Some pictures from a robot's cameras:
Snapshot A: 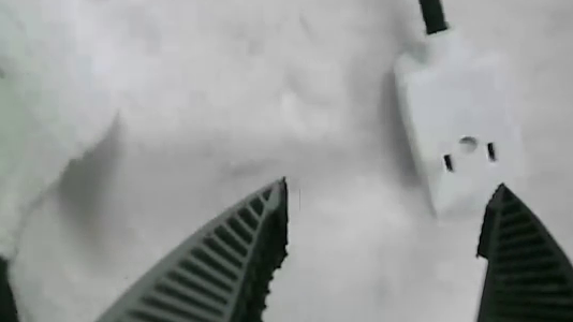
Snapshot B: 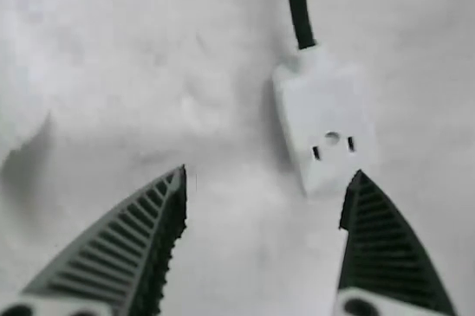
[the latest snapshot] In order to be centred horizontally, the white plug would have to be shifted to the left.
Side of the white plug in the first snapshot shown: right.
